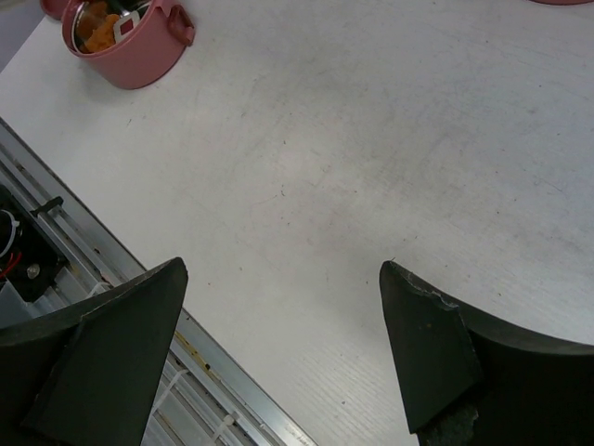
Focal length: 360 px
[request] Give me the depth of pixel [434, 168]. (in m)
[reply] 0.330
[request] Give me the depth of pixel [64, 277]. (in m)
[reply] 0.440
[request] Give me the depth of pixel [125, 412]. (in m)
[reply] 0.099
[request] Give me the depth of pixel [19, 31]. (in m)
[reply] 0.613
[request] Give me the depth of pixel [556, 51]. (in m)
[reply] 0.323
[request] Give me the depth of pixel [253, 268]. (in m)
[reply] 0.362
